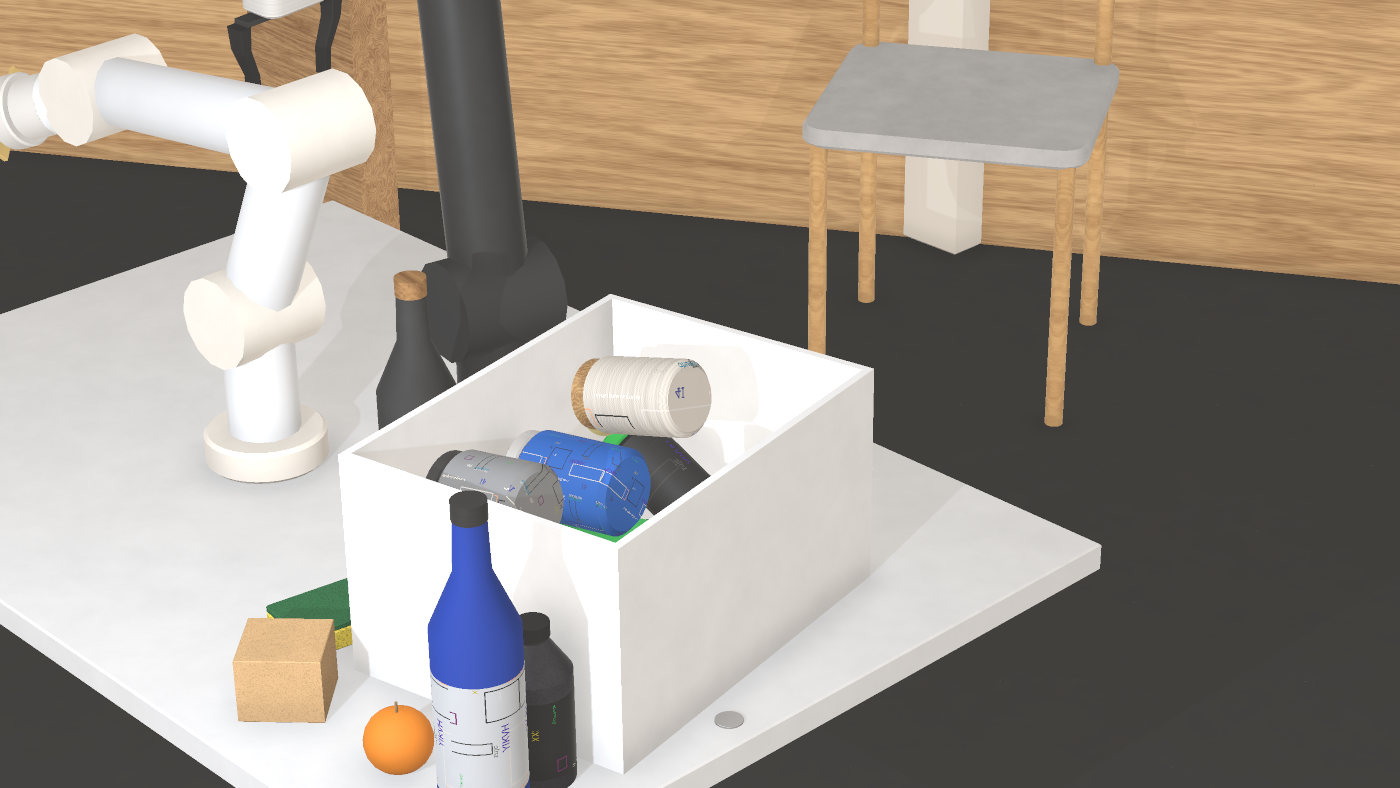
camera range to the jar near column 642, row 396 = 8.4 feet
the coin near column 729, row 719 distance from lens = 8.1 feet
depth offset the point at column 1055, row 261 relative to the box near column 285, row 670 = 6.0 feet
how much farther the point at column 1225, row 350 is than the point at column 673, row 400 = 6.9 feet
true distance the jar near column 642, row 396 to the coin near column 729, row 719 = 1.0 feet
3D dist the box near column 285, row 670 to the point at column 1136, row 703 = 5.1 feet
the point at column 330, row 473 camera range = 9.5 feet
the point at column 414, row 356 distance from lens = 8.5 feet
